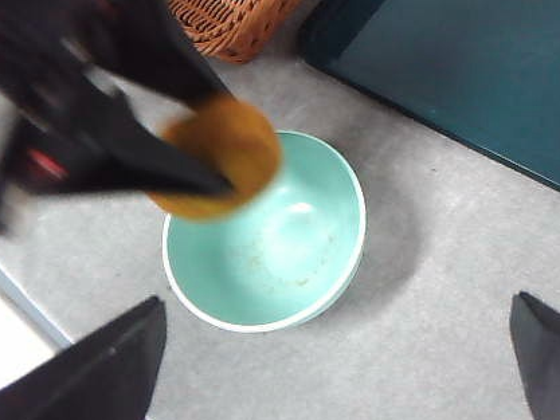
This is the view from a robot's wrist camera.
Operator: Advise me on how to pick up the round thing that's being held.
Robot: Grip it gently from both sides.
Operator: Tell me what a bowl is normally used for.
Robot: It is normally used for holding food or small items.
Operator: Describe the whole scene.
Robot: A mint-green bowl sits on a grey surface, with part of a wicker item and a dark teal flat object near the top edge. A blurry black gripper holds a rounded orange-brown object over the bowl. Dark gripper fingers also show at the lower corners.
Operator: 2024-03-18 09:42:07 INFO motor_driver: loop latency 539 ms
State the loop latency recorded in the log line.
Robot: The recorded loop latency is 539 ms.
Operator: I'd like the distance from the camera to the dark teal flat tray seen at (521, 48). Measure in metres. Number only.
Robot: 0.391
